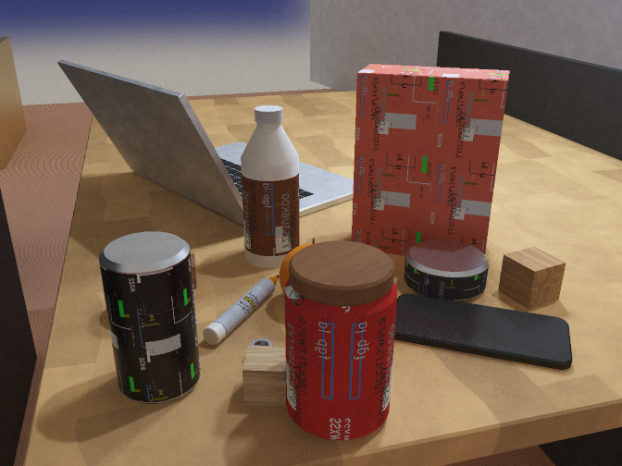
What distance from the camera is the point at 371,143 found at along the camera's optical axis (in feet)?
2.210

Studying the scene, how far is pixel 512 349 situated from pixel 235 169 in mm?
564

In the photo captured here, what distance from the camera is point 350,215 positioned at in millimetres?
826

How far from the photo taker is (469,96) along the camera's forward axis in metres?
0.623

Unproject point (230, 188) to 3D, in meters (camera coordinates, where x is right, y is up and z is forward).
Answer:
(-0.095, 0.053, 0.722)

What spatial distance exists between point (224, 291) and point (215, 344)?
0.325ft

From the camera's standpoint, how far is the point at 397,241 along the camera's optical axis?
2.331 ft

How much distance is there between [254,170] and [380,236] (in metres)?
0.173

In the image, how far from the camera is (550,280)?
0.608m

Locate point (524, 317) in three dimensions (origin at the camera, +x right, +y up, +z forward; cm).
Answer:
(20.1, -8.0, 57.8)

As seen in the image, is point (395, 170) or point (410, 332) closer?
point (410, 332)

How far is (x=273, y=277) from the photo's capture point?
0.637 metres

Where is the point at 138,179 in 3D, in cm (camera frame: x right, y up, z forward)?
(-27.2, 8.4, 95.8)

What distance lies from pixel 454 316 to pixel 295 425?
204 mm

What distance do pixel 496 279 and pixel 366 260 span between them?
0.964 feet

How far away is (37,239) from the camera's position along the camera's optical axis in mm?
2387

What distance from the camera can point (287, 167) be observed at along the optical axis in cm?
64.4

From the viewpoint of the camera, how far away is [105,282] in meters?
0.440

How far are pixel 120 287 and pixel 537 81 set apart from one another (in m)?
1.071
